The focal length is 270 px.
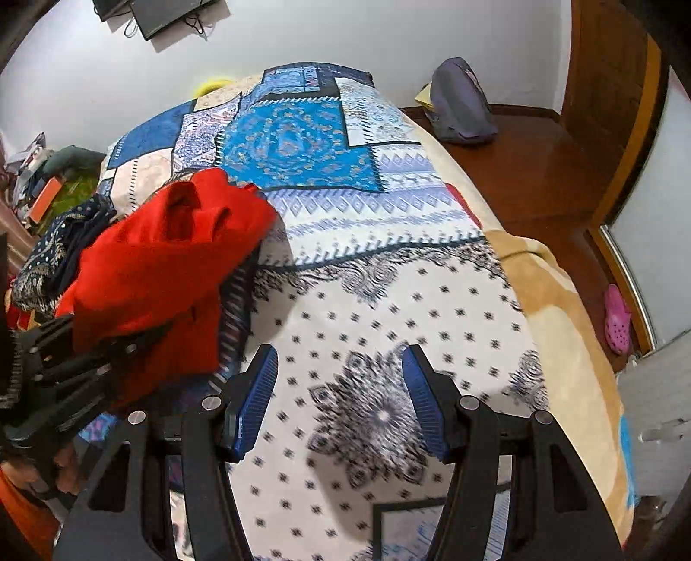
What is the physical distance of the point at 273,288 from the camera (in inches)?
9.51

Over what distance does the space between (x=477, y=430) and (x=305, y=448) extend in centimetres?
13.6

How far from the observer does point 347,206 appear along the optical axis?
0.956 feet

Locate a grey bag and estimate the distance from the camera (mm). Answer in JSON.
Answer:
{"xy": [462, 103], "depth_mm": 930}

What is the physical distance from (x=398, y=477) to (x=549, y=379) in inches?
5.04

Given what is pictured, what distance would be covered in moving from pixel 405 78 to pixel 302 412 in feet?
4.896

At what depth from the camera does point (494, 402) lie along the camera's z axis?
145 millimetres

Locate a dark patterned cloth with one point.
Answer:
(47, 254)

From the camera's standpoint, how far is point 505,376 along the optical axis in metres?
0.151

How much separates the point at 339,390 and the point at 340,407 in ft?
0.042

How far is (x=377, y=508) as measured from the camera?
12.7 centimetres

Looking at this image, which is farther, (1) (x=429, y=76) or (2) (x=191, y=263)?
(1) (x=429, y=76)

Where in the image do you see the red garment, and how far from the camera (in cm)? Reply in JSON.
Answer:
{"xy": [164, 259], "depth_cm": 13.8}

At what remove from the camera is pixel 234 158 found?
382mm

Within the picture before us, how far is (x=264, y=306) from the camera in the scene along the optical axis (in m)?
0.233

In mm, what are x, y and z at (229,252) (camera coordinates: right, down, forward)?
(-79, -24, 182)

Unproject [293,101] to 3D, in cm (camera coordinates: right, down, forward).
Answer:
(-7.9, -33.8, 39.8)

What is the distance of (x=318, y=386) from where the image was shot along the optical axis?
186mm

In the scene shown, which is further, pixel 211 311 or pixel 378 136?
pixel 378 136

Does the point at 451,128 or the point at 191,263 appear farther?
the point at 451,128

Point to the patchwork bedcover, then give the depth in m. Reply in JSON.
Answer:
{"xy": [432, 302], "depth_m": 0.197}
